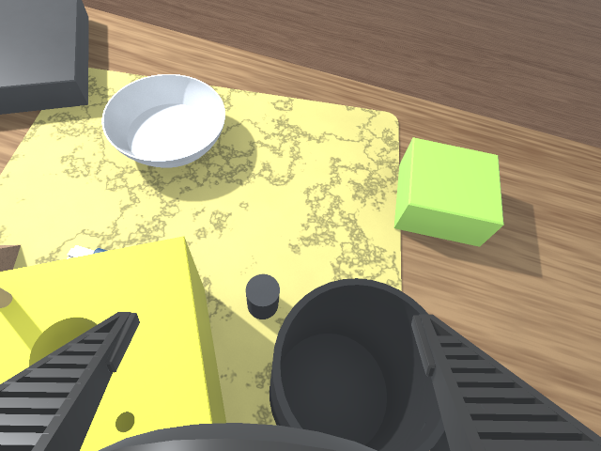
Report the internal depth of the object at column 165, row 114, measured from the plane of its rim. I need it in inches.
0.8 inches.
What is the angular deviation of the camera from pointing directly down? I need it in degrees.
30 deg.
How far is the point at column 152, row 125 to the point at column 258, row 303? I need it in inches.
7.0 inches.
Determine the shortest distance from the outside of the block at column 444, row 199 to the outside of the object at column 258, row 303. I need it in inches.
4.0 inches.
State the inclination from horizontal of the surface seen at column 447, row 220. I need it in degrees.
90 deg.
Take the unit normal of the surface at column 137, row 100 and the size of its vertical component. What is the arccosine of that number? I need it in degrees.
60 deg.
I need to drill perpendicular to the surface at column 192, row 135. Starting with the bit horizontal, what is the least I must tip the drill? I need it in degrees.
90 deg.
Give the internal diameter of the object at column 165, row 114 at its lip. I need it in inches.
3.4 inches.
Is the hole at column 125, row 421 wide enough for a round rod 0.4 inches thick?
No.
